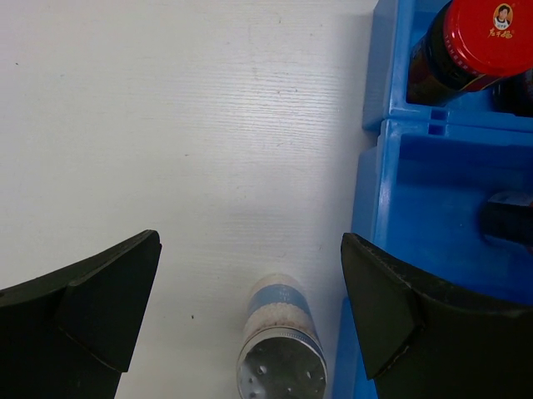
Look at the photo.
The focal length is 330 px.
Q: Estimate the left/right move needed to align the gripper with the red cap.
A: Right: 14.3 centimeters
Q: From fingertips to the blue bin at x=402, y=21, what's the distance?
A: Around 19.4 centimeters
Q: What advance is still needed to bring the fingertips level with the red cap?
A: Around 12.5 centimeters
